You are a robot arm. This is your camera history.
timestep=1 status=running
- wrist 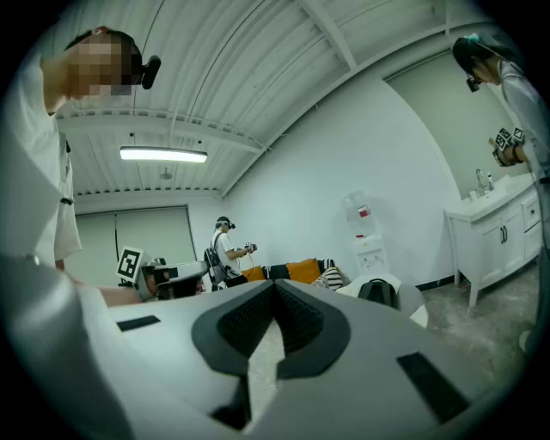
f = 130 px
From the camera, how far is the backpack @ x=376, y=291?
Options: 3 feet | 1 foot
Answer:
3 feet
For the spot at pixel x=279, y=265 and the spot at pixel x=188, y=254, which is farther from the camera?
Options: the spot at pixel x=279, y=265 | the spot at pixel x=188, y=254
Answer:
the spot at pixel x=188, y=254
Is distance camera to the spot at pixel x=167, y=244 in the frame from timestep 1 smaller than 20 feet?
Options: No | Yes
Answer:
Yes
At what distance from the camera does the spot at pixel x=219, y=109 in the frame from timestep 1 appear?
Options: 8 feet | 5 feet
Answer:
5 feet
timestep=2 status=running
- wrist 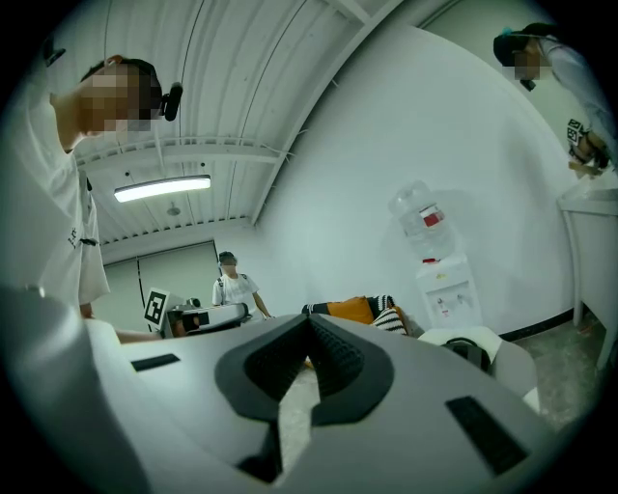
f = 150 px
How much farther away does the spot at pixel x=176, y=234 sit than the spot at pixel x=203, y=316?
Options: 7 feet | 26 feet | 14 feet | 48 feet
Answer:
7 feet
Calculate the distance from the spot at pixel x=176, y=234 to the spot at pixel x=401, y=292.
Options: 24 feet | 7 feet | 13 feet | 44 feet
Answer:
13 feet
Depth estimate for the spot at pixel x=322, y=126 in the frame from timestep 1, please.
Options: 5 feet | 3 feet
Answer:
5 feet
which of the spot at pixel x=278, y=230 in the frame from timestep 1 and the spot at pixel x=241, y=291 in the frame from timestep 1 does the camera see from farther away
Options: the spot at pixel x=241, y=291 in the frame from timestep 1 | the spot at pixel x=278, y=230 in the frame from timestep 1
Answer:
the spot at pixel x=278, y=230 in the frame from timestep 1
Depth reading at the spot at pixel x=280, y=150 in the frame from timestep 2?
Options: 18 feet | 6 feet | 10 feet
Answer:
6 feet
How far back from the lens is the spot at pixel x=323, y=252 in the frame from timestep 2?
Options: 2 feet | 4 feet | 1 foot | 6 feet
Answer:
6 feet
